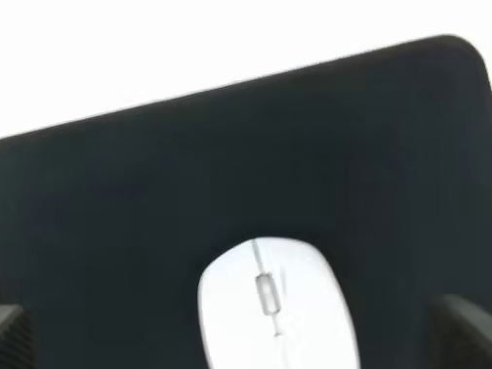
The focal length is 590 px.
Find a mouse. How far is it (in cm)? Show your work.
Location: (278, 334)
Endpoints: (201, 334), (349, 314)
Size in the image = sqrt((349 - 201)**2 + (334 - 314)**2) = 149 px
Physical size ~ 6.1 cm
Distance from the camera = focal length * physical size / size in the image = 590 * 6.1 / 149 = 24.2 cm
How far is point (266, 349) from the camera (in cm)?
23.7
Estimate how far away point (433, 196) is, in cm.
25.1
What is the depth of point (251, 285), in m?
0.239
